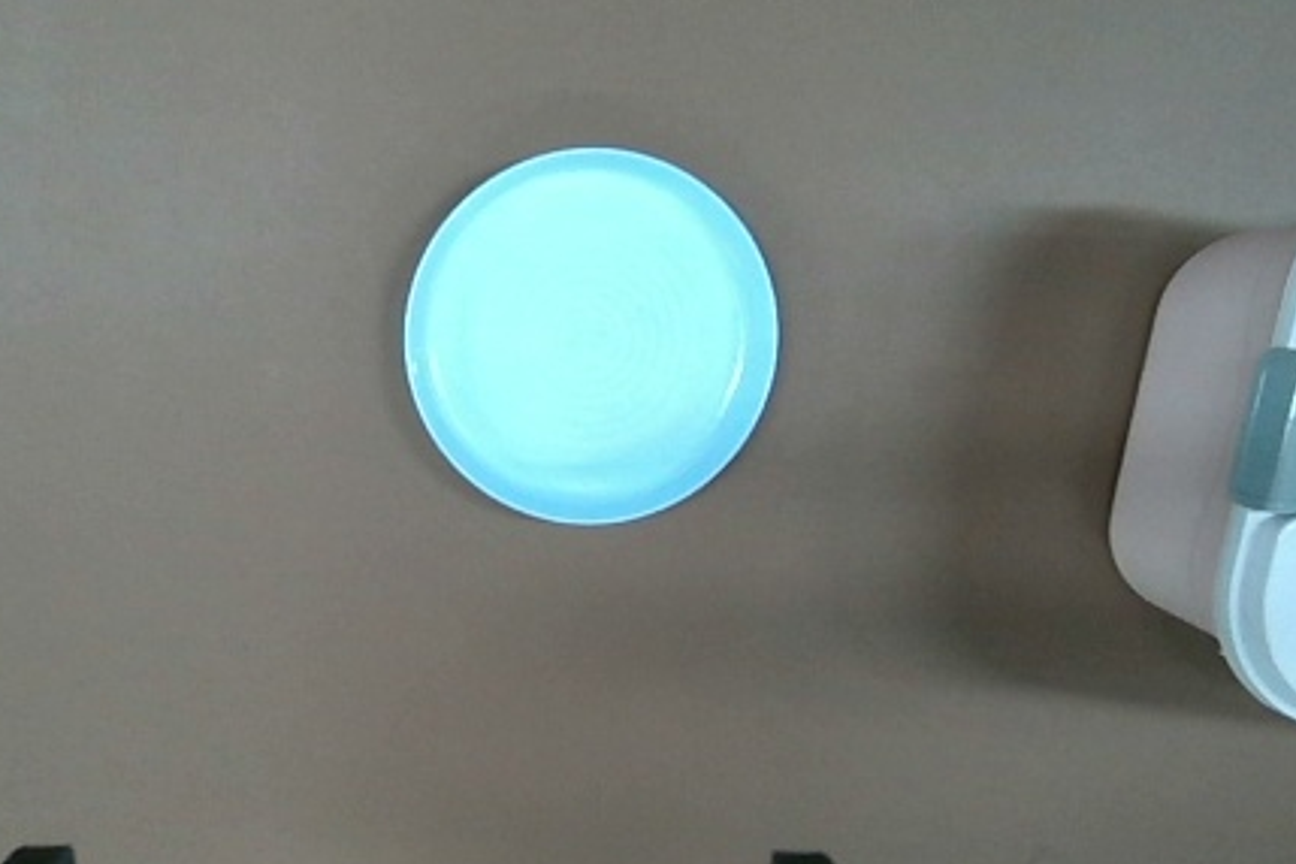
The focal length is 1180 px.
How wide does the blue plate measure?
18.7 centimeters
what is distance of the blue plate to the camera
59.4 centimeters
